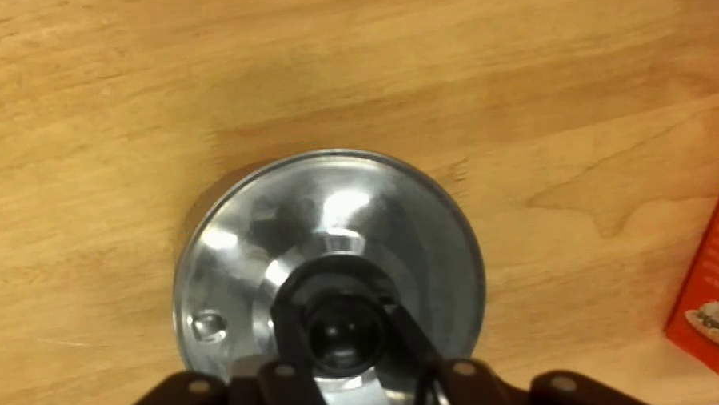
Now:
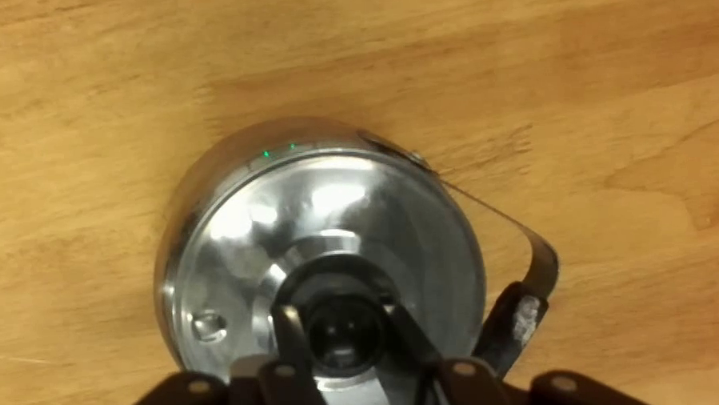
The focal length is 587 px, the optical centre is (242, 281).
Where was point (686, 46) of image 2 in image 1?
[588, 99]
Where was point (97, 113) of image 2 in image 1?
[128, 154]
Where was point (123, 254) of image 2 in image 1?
[147, 261]
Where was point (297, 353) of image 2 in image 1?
on the gripper
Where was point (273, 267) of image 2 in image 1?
moved
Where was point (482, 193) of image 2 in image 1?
hidden
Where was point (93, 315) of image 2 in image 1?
[123, 308]
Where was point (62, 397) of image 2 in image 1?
[98, 372]
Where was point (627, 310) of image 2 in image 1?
[548, 301]
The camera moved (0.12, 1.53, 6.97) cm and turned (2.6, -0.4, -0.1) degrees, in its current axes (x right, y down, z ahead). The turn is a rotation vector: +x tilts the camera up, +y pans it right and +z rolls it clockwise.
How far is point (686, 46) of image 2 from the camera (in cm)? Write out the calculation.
In image 1: (588, 99)
Lens distortion: small
Corrected for the turn = (588, 99) rotated by (-2.6, 0.4, 0.1) degrees = (589, 128)
Disparity in x = 589 - 686 = -97 px
Pixels from centre = 589 - 242 = 347 px
Depth = (focal length * move right - pixels from centre * move ahead) / disparity = (587 * 0.12 - 347 * 6.97) / (-97) = (70.44 - 2418.59) / (-97) = -2348.15 / (-97) = 24.2 cm
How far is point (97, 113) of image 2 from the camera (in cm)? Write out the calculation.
In image 1: (128, 154)
Lens distortion: small
Corrected for the turn = (128, 154) rotated by (-2.6, 0.4, 0.1) degrees = (133, 182)
Disparity in y = 182 - 113 = 69 px
Pixels from centre = 182 - 281 = -99 px
Depth = (focal length * move down - pixels from centre * move ahead) / disparity = (587 * 1.53 - (-99) * 6.97) / 69 = (898.11 - (-690.03)) / 69 = 1588.14 / 69 = 23.0 cm
